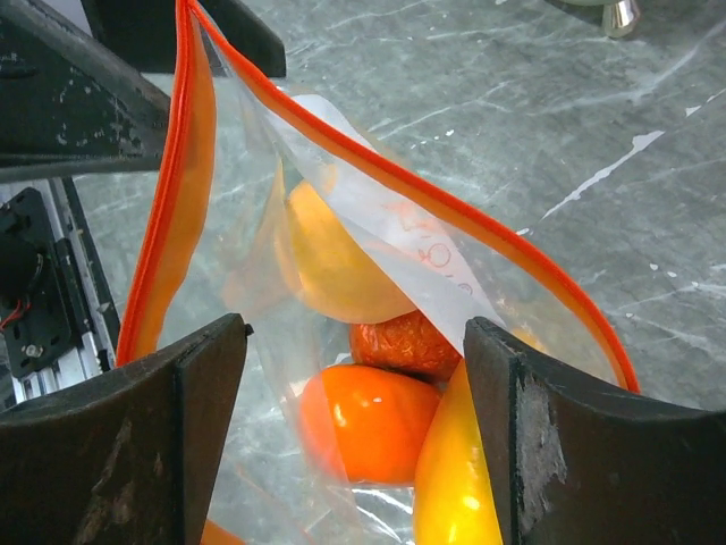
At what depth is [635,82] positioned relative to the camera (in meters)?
0.32

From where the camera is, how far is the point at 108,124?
10.3cm

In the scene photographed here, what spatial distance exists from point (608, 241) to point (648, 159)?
0.214 feet

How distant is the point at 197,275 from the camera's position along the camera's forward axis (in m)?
0.38

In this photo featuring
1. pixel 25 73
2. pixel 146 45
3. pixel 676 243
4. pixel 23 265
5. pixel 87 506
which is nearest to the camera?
pixel 87 506

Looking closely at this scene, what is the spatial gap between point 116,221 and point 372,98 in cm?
27.2

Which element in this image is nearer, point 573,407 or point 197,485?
point 573,407

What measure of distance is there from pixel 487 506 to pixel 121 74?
180 millimetres

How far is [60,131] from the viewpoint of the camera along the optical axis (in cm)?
10.3

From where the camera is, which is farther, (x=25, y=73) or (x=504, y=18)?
(x=504, y=18)

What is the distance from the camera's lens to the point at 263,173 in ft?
1.30

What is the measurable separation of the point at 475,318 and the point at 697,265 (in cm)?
21.7

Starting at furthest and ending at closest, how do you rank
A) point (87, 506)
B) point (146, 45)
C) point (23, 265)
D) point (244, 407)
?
point (23, 265) → point (244, 407) → point (146, 45) → point (87, 506)

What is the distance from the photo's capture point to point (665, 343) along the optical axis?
10.44 inches

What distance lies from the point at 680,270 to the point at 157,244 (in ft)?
0.97

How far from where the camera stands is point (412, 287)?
5.72 inches

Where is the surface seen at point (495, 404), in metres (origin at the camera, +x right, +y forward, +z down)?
(0.031, 0.112, 0.034)

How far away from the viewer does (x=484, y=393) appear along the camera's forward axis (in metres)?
0.12

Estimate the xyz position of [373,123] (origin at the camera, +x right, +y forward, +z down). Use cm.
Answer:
(0.2, 37.6, -12.3)

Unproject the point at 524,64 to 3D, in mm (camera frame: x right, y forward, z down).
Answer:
(122, 351, -163)

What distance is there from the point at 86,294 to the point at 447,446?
1.243 feet

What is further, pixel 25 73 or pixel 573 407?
pixel 25 73

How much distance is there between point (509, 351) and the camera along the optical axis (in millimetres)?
106
